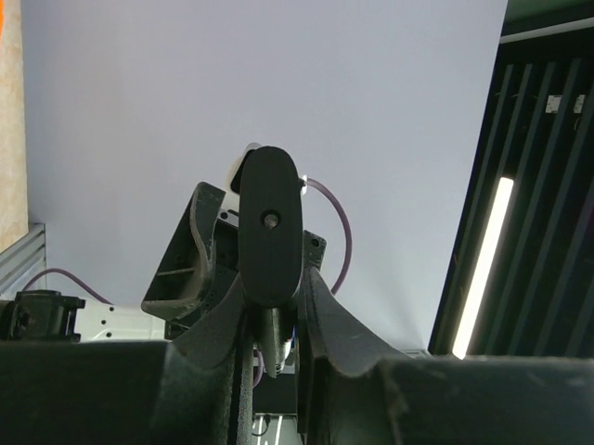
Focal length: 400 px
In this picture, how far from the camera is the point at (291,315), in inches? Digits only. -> 4.1
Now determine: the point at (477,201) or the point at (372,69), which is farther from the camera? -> point at (477,201)
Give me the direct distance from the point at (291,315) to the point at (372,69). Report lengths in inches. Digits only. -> 32.5
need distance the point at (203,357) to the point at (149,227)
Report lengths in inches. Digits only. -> 32.3
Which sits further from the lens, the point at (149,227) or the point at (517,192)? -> point at (517,192)
